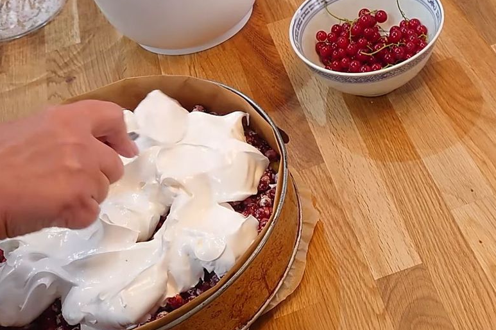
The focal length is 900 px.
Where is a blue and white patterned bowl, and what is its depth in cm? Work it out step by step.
Position in the image: (348, 8)
Edges: (291, 44), (444, 9)
Span in the image = √((444 - 291)² + (44 - 9)²) = 157 px
Physical span ≈ 12.5 cm
Distance = focal length · physical span / span in the image = 900 · 12.5 / 157 = 71.7 cm
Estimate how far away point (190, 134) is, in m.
0.618
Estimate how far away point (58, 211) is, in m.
0.470
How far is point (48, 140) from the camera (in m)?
0.472
